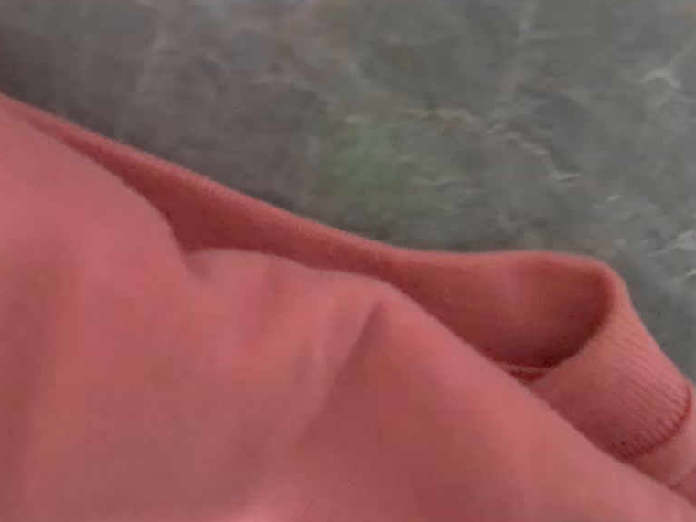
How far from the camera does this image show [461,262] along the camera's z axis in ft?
0.295

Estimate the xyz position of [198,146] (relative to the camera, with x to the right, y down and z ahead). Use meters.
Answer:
(-0.020, -0.015, 0.085)

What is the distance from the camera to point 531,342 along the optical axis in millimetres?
93

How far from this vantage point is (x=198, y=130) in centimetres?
8.5

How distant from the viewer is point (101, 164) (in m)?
0.083

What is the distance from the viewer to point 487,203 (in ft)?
0.298

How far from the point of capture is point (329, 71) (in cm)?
8.5

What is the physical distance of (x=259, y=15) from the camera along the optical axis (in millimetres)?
82

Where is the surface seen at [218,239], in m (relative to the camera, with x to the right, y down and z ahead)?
(-0.018, -0.003, 0.087)

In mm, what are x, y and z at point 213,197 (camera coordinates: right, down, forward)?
(-18, -8, 85)

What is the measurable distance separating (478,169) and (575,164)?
1.5 centimetres

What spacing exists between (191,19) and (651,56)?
64mm

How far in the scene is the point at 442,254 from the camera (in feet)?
0.297

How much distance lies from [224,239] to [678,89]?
68 mm

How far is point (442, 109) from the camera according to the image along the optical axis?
0.286 feet

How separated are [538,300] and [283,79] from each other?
0.047m
